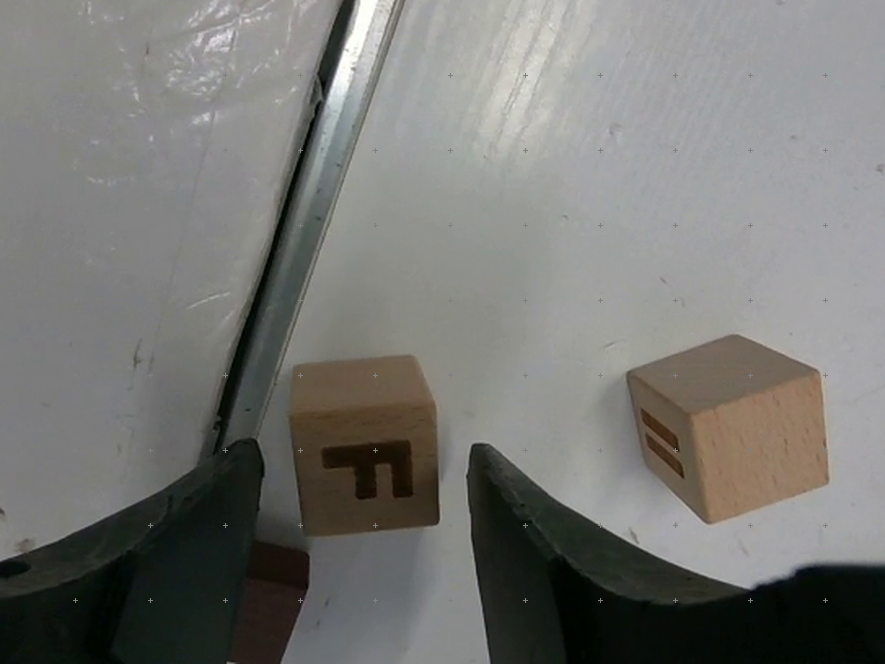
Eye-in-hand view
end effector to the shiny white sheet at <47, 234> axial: 2.9cm
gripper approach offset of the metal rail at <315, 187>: 4.2cm
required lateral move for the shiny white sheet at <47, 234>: Left
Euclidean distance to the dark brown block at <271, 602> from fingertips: 4.7cm
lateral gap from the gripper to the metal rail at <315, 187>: Left: 1.1cm
